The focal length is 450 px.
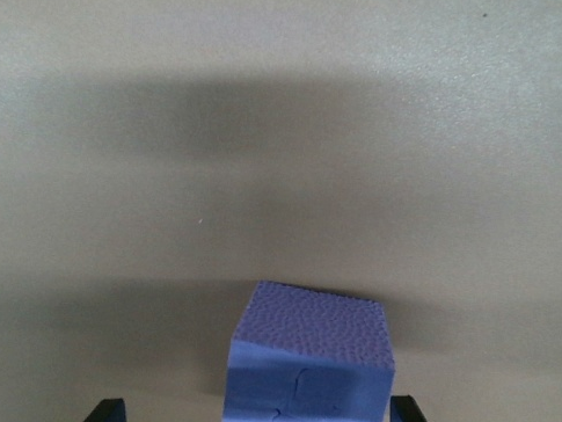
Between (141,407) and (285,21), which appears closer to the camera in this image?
(285,21)

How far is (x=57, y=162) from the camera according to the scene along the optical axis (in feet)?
0.701

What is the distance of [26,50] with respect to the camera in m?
0.203

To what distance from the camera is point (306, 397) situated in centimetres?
16.1

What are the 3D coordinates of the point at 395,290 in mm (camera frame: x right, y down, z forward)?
(53, 37, 205)

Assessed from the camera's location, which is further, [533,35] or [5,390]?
[5,390]

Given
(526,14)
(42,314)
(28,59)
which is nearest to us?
(526,14)

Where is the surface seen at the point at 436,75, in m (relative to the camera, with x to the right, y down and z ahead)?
(0.063, -0.054, 0.182)

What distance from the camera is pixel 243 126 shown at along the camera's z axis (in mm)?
198

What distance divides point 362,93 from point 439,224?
0.216ft

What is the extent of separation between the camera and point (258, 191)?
8.01 inches

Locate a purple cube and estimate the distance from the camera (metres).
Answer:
(308, 391), 0.160 metres

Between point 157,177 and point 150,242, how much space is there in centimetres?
3.2

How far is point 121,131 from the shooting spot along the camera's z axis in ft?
0.675

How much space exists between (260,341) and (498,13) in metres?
0.154

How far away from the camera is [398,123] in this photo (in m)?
0.189

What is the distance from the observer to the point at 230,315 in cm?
22.0

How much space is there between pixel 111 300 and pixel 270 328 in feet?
0.327
